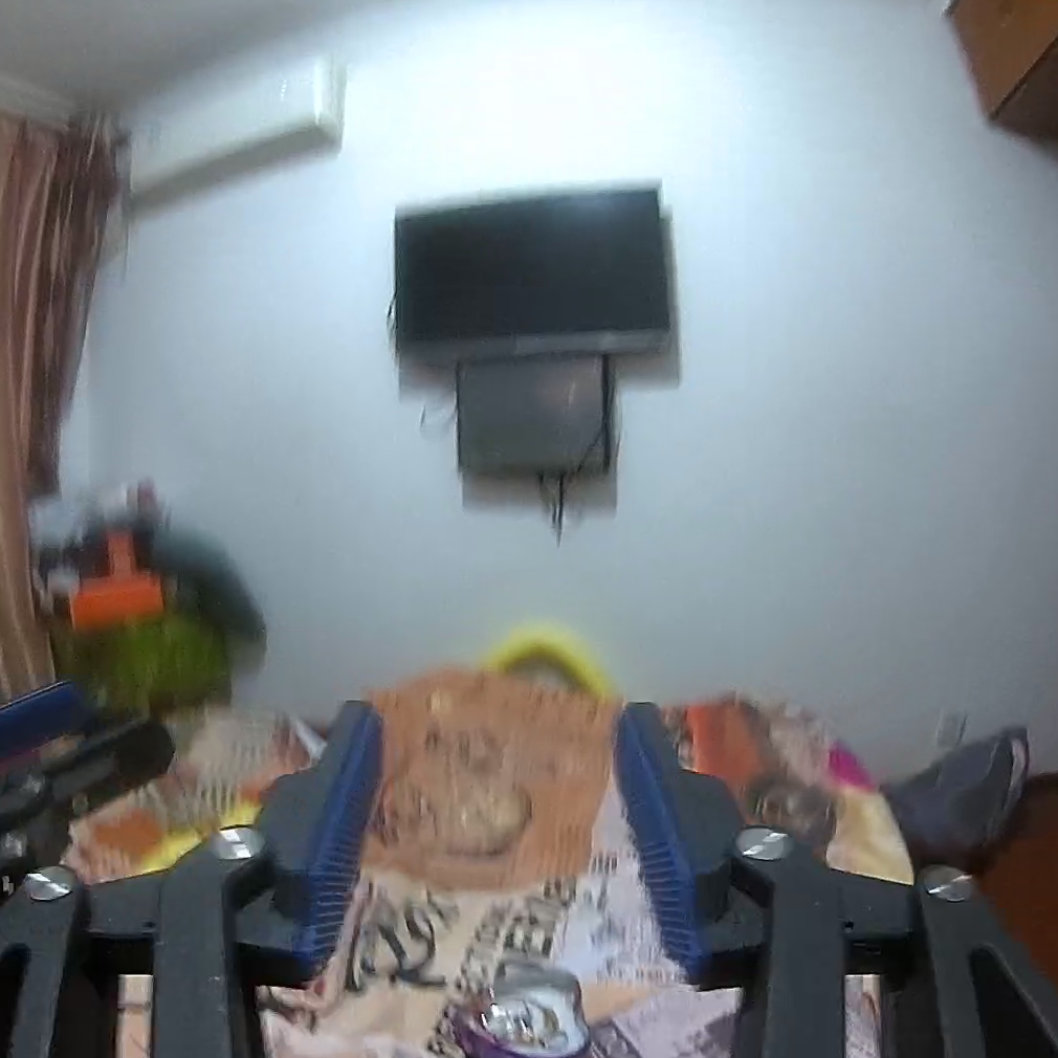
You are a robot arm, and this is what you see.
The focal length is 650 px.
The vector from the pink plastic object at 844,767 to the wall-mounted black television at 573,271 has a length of 1276 mm.
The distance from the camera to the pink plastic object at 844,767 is 833 mm.
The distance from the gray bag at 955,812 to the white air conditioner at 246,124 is 2778 mm.
